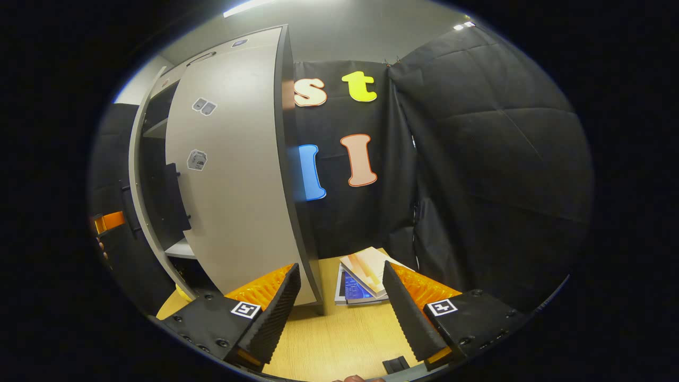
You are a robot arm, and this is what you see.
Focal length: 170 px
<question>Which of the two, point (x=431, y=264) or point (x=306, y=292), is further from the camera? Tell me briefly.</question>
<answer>Point (x=431, y=264), I'd say.</answer>
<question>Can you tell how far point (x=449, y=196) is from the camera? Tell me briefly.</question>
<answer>Roughly 67.0 cm.</answer>
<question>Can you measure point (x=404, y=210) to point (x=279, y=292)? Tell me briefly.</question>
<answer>Roughly 90.7 cm in a straight line.</answer>
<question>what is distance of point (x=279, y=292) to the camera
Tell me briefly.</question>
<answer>Somewhere near 9.2 cm.</answer>
